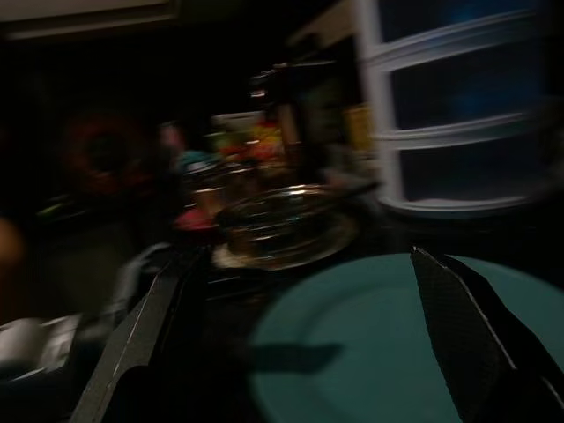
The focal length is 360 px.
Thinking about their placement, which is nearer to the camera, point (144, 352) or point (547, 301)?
point (144, 352)

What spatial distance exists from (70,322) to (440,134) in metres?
0.43

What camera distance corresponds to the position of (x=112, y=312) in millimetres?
252

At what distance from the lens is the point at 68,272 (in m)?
0.85

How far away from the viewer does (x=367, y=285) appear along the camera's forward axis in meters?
0.32

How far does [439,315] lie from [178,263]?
6.6 centimetres

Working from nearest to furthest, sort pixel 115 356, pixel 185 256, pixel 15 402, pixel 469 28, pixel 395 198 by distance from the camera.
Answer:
pixel 115 356 < pixel 185 256 < pixel 15 402 < pixel 469 28 < pixel 395 198

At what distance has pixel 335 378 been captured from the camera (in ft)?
0.73

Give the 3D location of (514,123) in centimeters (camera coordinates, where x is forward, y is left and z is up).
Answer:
(42.3, -27.9, 9.6)

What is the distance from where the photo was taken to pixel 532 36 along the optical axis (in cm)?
40.7

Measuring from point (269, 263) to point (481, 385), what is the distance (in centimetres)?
35.0

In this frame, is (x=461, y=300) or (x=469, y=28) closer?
(x=461, y=300)

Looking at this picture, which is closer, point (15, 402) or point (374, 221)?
point (15, 402)

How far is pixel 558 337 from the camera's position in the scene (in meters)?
0.20

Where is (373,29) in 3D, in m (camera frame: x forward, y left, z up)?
(0.461, -0.121, 0.226)

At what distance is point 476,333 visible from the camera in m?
0.07

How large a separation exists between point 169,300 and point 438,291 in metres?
0.07

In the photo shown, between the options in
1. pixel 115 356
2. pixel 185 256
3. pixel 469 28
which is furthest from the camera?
pixel 469 28

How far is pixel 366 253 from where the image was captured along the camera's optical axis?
395 millimetres

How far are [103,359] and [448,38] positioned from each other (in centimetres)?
45.6

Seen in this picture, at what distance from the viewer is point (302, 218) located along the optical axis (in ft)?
1.35

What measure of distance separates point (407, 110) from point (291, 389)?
378 mm

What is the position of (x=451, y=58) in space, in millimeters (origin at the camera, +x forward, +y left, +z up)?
(430, -208, 176)
